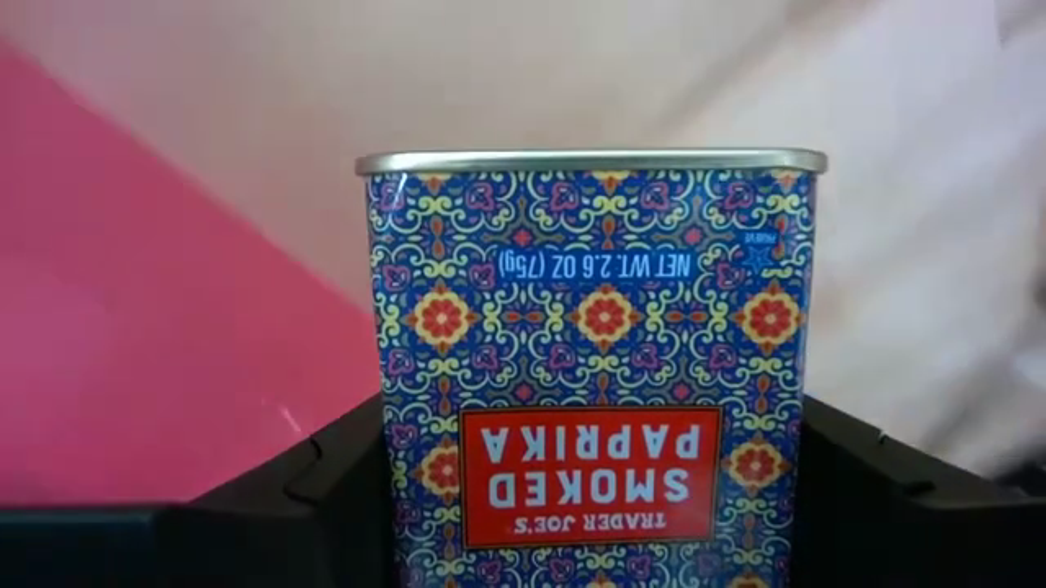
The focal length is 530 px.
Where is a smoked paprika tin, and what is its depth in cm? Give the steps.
Position in the image: (597, 353)
Opposite edges: (381, 367), (803, 367)
Size in the image = 803 - 381 = 422 px
True size ≈ 5.7 cm
Distance = focal length · true size / size in the image = 530 · 5.7 / 422 = 7.2 cm
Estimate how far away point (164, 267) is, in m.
0.165
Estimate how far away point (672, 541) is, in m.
0.074
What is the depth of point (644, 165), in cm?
6.6
